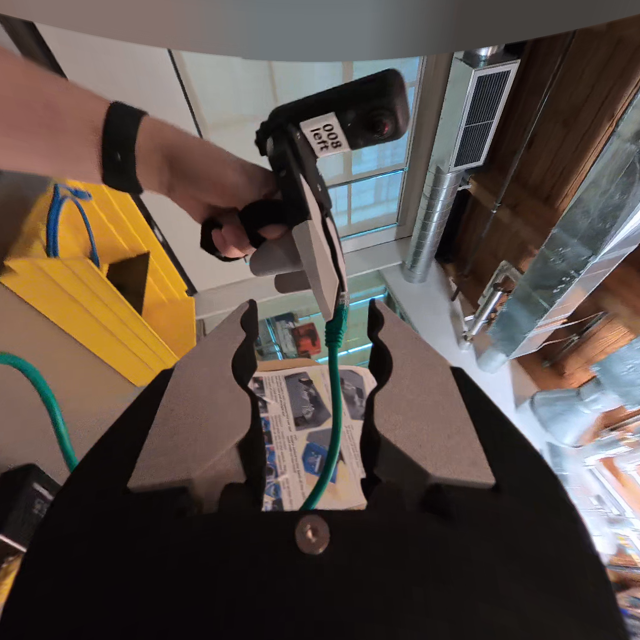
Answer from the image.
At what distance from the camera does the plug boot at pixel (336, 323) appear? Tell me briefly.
About 0.2 metres from the camera.
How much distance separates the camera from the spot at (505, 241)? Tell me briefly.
Depth: 3.2 metres.
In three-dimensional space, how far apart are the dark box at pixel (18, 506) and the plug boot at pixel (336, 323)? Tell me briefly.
roughly 0.3 metres
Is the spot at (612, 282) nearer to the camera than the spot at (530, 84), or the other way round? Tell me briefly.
The spot at (612, 282) is the nearer one.
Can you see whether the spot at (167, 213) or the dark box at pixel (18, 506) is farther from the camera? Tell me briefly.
The spot at (167, 213).
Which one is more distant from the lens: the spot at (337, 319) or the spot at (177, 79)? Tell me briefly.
It would be the spot at (177, 79).
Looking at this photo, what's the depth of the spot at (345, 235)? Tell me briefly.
Approximately 3.9 metres.
